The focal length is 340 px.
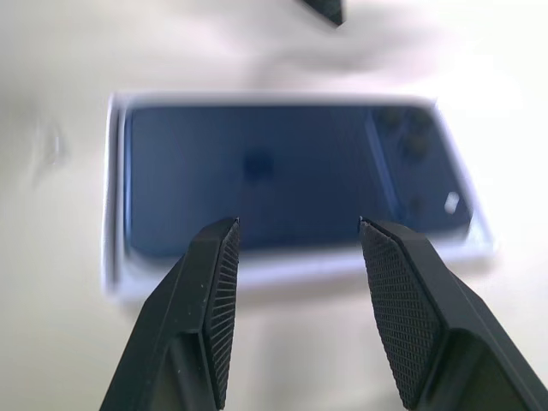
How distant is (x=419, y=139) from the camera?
183 millimetres

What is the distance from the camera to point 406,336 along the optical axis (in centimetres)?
6.8

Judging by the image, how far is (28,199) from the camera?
0.490ft

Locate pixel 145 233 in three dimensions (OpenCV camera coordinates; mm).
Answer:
(-52, 12, 142)

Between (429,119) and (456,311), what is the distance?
16.0 cm

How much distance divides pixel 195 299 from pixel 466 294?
5.0cm

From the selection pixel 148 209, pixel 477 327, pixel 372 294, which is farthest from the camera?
pixel 148 209

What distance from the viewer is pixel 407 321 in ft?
0.220

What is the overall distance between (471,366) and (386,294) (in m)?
0.024

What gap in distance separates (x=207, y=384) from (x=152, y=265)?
82 mm

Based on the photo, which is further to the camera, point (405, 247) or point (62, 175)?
point (62, 175)

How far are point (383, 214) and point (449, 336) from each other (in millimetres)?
105

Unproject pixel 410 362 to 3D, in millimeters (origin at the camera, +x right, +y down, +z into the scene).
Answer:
(28, 31, 66)

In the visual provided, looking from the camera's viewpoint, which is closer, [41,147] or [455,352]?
[455,352]

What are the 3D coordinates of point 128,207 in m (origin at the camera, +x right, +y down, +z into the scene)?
(-0.061, 0.001, 0.147)

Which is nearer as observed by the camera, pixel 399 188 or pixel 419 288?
pixel 419 288

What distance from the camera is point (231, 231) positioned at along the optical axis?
0.281ft

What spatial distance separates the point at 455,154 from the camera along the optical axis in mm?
187

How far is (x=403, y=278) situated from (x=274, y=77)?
0.537 ft

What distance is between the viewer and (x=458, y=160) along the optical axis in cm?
18.5

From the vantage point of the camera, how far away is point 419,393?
6.4 cm

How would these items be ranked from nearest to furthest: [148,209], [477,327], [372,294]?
[477,327] < [372,294] < [148,209]

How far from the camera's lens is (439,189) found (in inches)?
6.70
